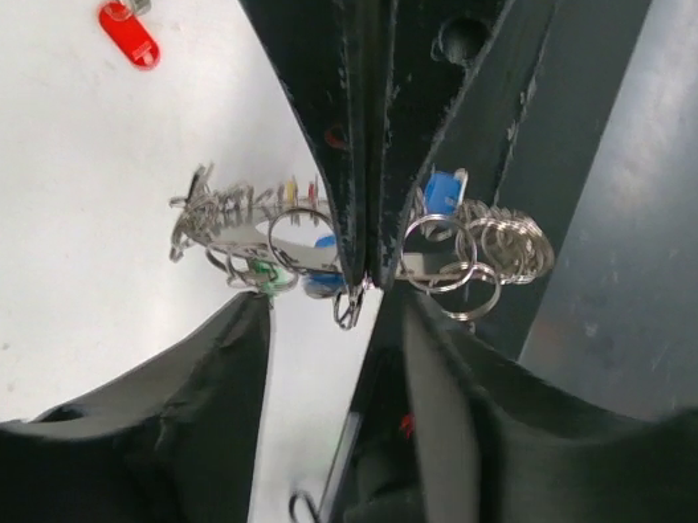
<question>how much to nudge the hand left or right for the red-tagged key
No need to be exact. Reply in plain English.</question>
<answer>Roughly 0.15 meters left.</answer>
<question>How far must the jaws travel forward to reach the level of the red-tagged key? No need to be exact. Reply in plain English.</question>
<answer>About 0.27 meters along the axis.</answer>
